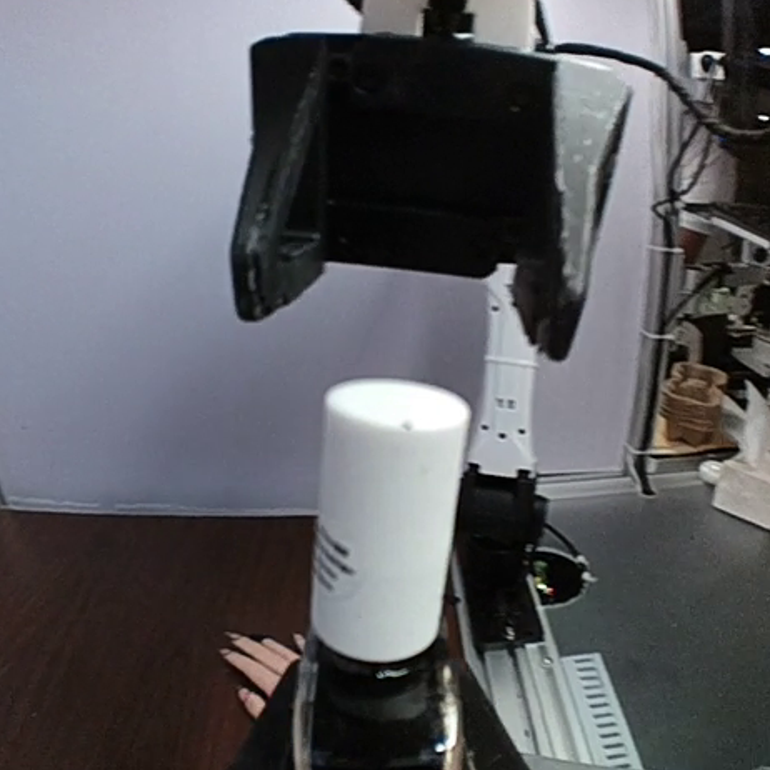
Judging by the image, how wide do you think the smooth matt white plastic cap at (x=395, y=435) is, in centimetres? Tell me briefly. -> Close to 1.5 cm.
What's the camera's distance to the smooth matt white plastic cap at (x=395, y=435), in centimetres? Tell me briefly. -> 5.3 cm or so.
